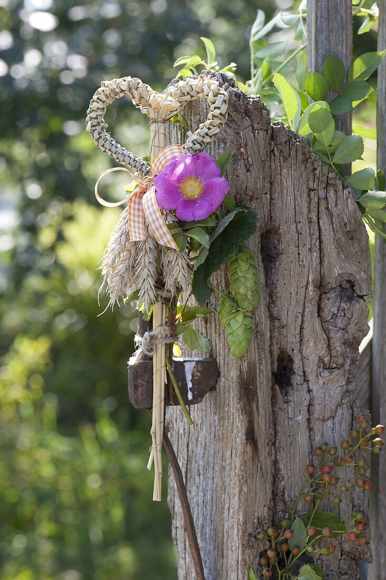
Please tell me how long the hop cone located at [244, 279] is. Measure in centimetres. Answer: It comes to about 5.0cm.
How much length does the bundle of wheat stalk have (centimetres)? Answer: Maybe 32.5cm.
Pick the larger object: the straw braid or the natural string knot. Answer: Looks like the straw braid.
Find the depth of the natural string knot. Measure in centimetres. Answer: Roughly 68.0cm from the viewpoint.
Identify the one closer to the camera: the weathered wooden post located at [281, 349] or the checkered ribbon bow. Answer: The nearer one is the checkered ribbon bow.
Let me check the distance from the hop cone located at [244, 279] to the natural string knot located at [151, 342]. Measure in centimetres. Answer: roughly 9.5cm
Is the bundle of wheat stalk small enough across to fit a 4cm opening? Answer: No
